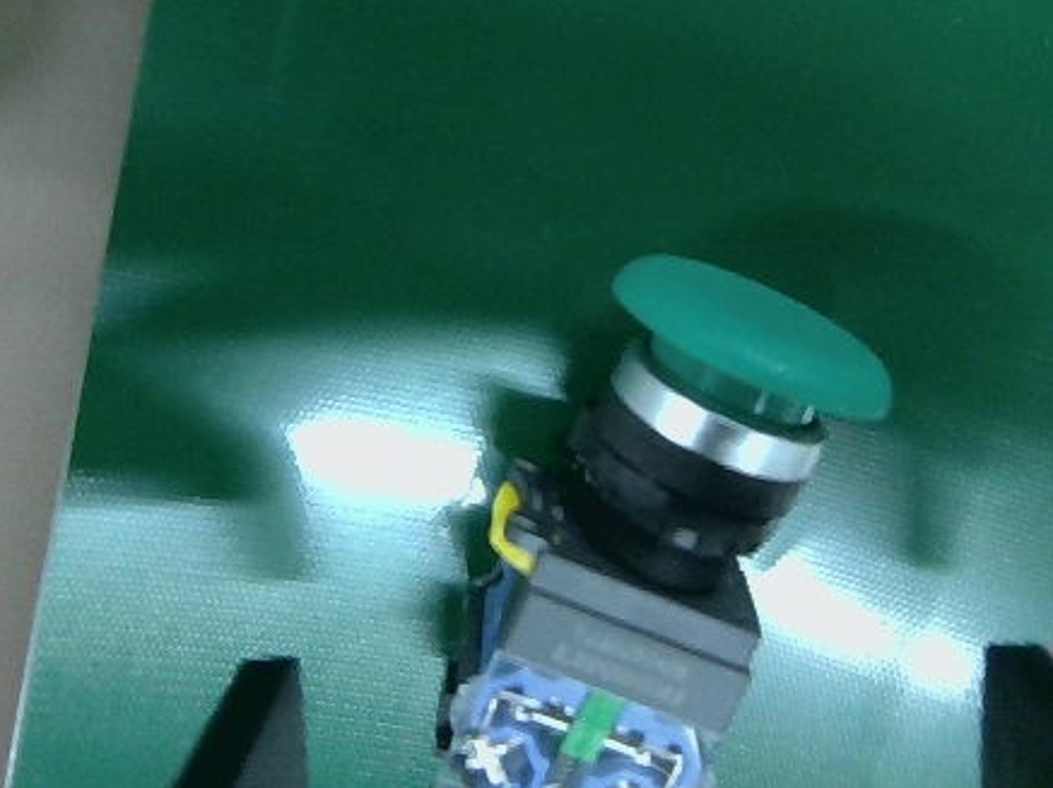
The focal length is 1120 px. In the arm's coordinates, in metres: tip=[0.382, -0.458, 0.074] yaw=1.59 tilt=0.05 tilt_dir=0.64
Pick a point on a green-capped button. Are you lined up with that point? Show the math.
Green-capped button: at (736, 343)
Where the gripper would land: (634, 675)
Error right in the image ≈ 0.011 m
Error up in the image ≈ 0.052 m
Image right, in the arm's axes = (cos(yaw), sin(yaw)) = (cos(1.59), sin(1.59)) = (-0.019, 1.000)
Image up, in the arm's axes = (-sin(yaw), cos(yaw)) = (-1.000, -0.019)
Move = error right × image right + error up × image up = 0.011 × (-0.019, 1.000) + 0.052 × (-1.000, -0.019) = (-0.052, 0.010) m
Goal = tip + move = (0.382, -0.458) + (-0.052, 0.010) = (0.330, -0.448) m
Length of the move = √((-0.052)² + 0.010²) = 0.053 m
Lined up (within 0.02 m)? 0.053 ≥ 0.02, so no
